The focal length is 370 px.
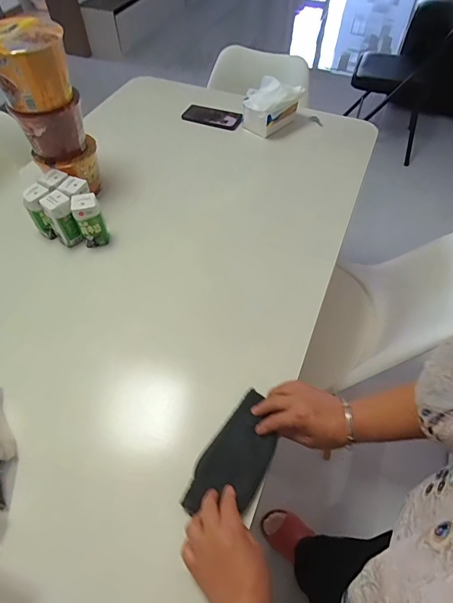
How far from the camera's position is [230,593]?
389 millimetres

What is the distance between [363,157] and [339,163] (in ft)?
0.195

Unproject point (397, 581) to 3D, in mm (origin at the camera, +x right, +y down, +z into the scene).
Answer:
(114, 187, 249)

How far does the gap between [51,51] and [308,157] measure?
64.8 cm

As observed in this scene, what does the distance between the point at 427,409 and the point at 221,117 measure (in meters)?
0.946

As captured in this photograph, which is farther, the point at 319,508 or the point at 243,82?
the point at 319,508

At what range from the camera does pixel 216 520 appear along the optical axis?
0.432 m

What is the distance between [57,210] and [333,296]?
820mm

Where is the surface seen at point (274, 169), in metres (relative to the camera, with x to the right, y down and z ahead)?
(0.132, -0.363, 1.022)

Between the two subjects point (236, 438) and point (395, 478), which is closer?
point (236, 438)

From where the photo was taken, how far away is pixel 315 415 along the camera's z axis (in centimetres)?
49.5

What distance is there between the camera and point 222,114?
1.058 metres

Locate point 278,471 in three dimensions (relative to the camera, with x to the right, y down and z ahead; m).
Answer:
(0.205, 0.666, 1.456)

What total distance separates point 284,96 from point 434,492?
936 mm

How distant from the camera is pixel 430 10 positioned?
2.043 meters

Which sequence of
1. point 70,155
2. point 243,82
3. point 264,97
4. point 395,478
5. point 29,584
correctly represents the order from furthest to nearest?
point 395,478 > point 243,82 > point 264,97 > point 70,155 > point 29,584

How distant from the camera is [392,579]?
255 millimetres

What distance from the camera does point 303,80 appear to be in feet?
4.306

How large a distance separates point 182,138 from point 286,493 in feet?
4.318

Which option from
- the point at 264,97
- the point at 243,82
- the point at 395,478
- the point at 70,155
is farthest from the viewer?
the point at 395,478

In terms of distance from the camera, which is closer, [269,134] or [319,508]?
[269,134]

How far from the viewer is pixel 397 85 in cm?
189.3

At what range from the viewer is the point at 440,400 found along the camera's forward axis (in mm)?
393
